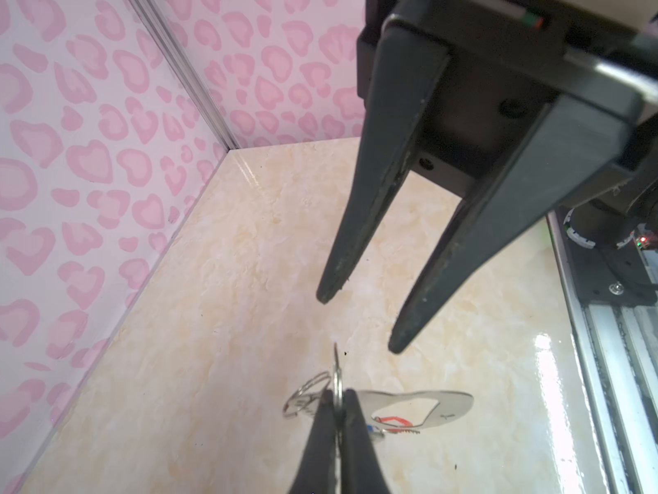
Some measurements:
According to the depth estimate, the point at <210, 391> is 40.4 cm from the camera.
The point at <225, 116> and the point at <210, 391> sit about 64.5 cm from each other.
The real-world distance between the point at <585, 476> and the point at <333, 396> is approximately 32.7 cm.
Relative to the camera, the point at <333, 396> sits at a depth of 8.7 cm.
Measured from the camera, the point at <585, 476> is 25.0 cm away.
